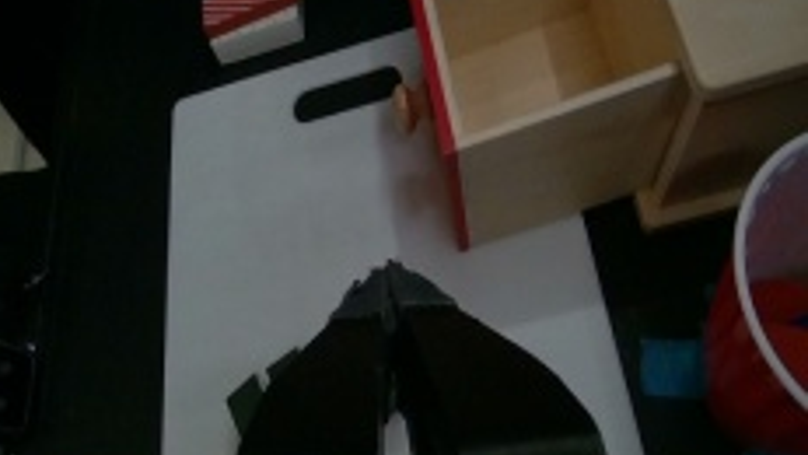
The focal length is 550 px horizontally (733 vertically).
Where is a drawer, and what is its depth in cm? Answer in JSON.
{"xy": [543, 22], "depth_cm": 38.1}
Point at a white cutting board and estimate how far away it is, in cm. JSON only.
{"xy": [274, 215], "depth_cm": 38.8}
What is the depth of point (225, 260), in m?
0.38
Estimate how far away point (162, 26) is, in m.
0.49
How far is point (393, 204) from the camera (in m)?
0.37
